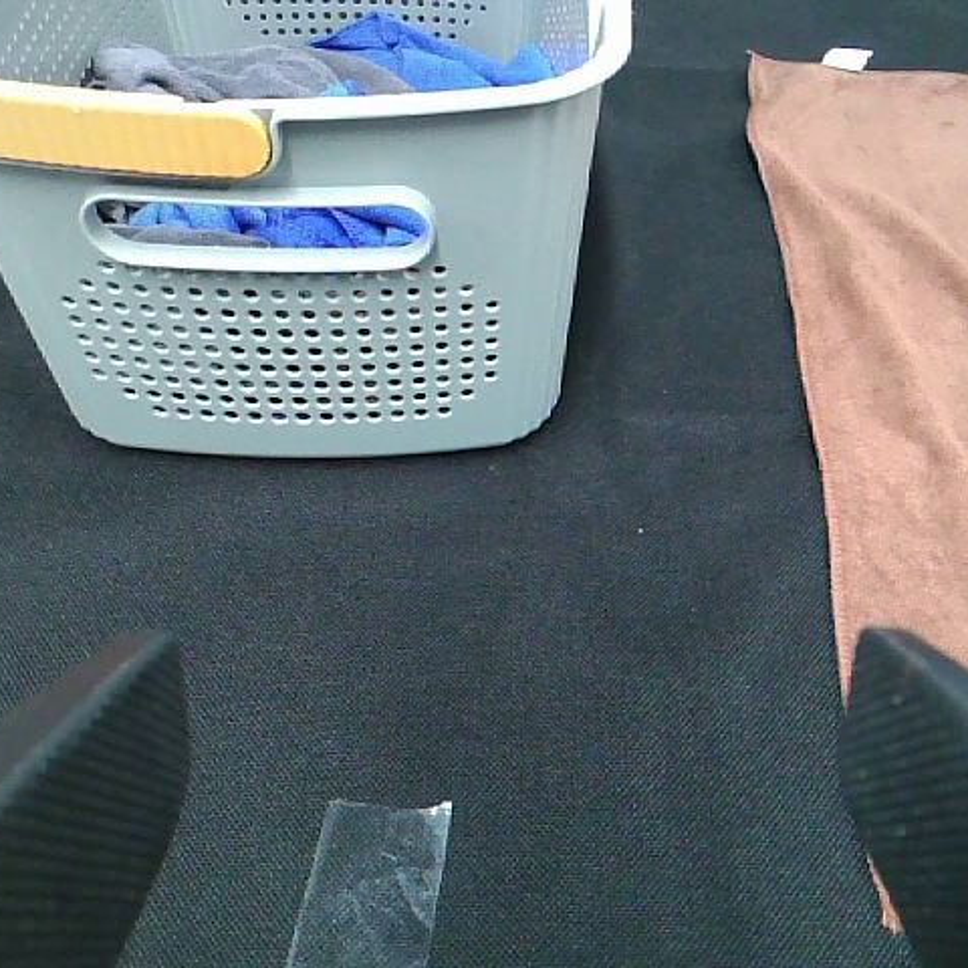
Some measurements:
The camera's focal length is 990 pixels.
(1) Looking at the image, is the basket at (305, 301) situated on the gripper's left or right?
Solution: Left
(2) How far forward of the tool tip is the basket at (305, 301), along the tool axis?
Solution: 0.272 metres
